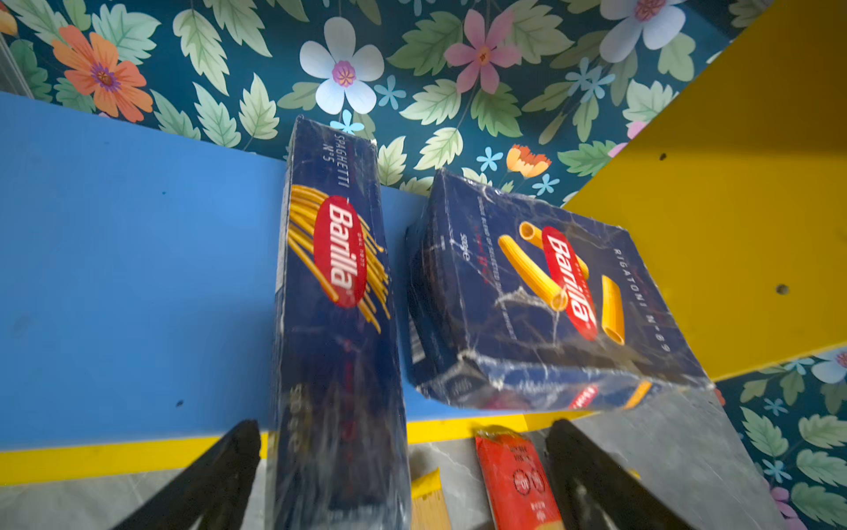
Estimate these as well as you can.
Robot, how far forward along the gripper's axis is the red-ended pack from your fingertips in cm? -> Around 9.6 centimeters.
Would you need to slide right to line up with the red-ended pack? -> Yes.
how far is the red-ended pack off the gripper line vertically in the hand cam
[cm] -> Down: 23.8 centimeters.
